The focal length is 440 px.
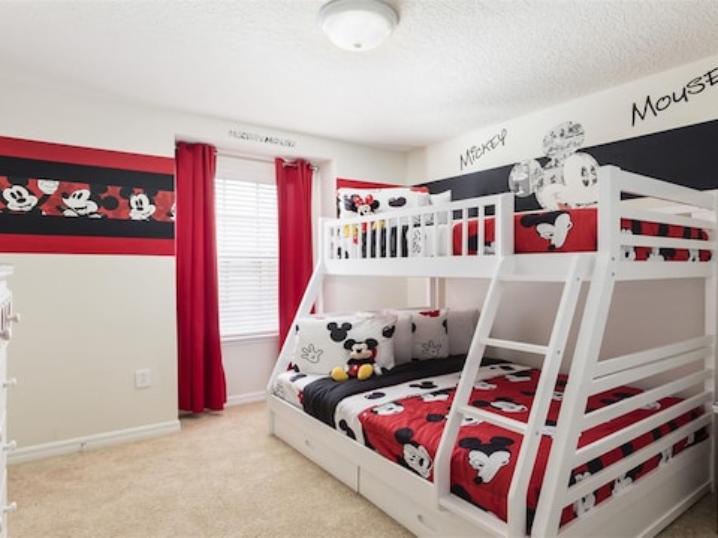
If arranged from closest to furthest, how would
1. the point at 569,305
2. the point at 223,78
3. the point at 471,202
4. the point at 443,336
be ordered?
the point at 569,305 < the point at 471,202 < the point at 223,78 < the point at 443,336

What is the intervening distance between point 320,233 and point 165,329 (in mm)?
1297

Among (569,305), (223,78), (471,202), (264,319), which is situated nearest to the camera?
(569,305)

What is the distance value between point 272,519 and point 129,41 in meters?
2.40

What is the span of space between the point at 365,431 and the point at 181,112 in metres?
2.56

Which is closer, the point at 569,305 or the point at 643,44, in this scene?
the point at 569,305

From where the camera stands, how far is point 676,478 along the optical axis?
1.99 m

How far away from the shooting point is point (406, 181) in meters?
4.34

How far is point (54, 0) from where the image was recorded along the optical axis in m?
1.92

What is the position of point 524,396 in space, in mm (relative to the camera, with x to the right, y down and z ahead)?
(885, 684, 2348)

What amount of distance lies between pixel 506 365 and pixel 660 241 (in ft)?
5.11

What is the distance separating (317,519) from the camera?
2041 millimetres

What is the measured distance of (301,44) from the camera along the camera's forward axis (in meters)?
2.24

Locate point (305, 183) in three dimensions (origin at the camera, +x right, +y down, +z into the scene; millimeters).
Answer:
(-465, -759, 3948)

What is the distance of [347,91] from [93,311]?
2.18 metres

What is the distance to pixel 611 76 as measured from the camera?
2.56 metres

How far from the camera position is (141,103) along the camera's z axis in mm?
3073

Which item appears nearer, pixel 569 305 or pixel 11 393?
pixel 569 305

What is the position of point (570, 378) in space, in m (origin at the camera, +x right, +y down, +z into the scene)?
(0.74, 0.38, 1.53)

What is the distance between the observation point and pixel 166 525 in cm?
203

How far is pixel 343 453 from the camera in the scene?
2.32 meters

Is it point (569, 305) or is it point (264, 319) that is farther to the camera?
point (264, 319)

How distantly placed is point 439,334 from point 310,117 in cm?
186
